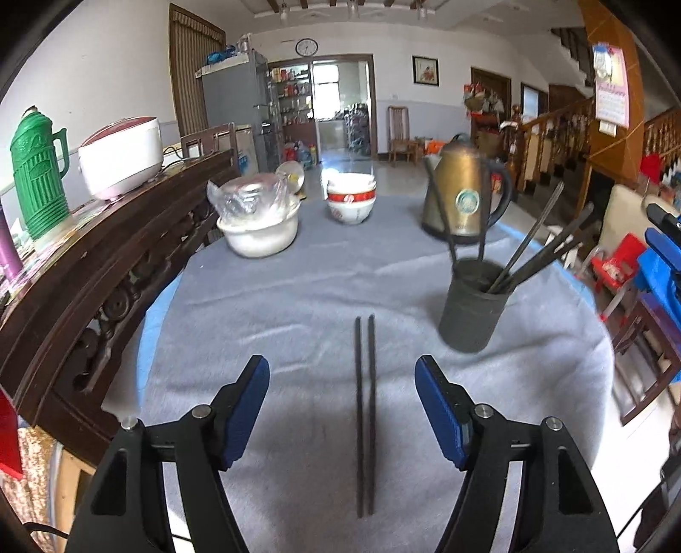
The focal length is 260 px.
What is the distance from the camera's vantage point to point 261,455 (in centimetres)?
21.9

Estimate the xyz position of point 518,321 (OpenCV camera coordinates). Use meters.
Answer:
(0.279, 0.046, 0.338)

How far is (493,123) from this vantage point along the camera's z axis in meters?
3.540

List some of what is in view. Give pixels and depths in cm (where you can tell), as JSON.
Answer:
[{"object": "red-banded white bowl", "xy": [350, 205], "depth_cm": 56.3}, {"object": "brass kettle", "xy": [461, 191], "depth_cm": 45.8}, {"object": "rice cooker", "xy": [121, 158]}, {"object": "green flask", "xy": [38, 178]}, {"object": "carved wooden sideboard", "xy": [107, 272]}, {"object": "grey cloth", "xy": [277, 306], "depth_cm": 40.5}]

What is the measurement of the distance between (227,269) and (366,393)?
380 millimetres

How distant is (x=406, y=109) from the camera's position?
3559 millimetres

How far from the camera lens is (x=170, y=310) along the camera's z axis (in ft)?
1.327

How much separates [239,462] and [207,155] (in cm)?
84.9

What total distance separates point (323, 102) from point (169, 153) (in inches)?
140.92

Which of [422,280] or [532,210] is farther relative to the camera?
[532,210]

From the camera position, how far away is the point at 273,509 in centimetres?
17.2

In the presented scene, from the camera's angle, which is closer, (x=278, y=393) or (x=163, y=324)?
(x=278, y=393)

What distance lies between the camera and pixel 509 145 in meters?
2.322

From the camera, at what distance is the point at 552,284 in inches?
15.23

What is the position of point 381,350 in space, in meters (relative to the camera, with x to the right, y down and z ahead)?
(0.054, 0.075, 0.323)

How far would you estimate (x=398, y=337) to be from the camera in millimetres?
338

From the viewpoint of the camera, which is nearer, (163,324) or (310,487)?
(310,487)

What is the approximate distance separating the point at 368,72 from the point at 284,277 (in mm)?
4562
